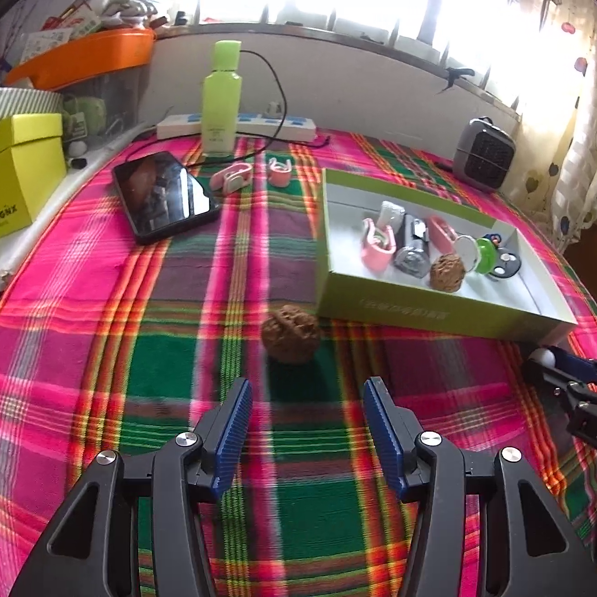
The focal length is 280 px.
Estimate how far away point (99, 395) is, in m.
0.113
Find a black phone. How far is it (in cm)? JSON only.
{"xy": [165, 195], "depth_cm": 21.2}
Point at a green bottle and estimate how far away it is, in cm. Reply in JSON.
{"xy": [221, 97], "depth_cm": 24.6}
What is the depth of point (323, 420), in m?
0.130
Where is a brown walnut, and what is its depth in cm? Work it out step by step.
Location: (291, 333)
Edges: (291, 304), (291, 364)
Apparent span = 364 - 304 = 60 px
Physical span ~ 3.0 cm
Depth = focal length * physical span / apparent span = 280 * 3.0 / 60 = 14.0 cm
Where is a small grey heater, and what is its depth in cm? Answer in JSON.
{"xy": [484, 154], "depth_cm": 38.0}
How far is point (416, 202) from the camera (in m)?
0.252
